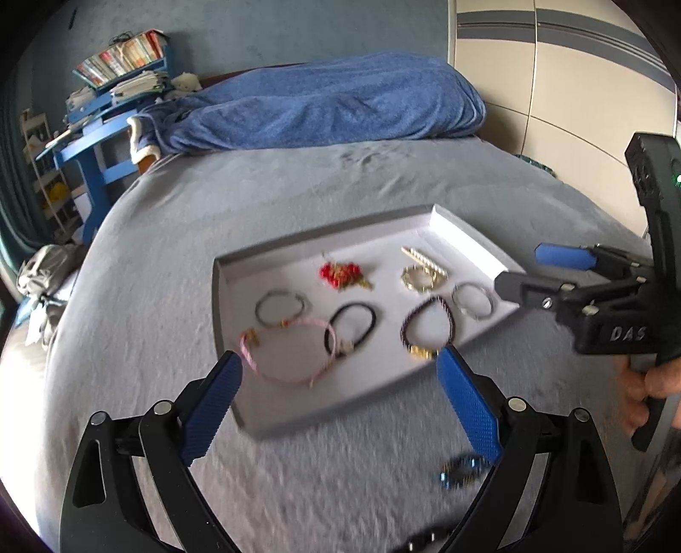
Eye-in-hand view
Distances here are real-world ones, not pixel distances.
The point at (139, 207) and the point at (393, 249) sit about 52.2 centimeters from each other.
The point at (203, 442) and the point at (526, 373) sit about 24.6 centimeters from each other.
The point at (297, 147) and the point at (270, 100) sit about 26.2 centimeters from each other.
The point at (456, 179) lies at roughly 52.6 centimeters from the camera.
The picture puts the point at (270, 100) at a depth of 76.8 centimeters.
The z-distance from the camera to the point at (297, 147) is 75.5 centimeters.
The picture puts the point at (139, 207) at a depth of 42.5 centimeters.
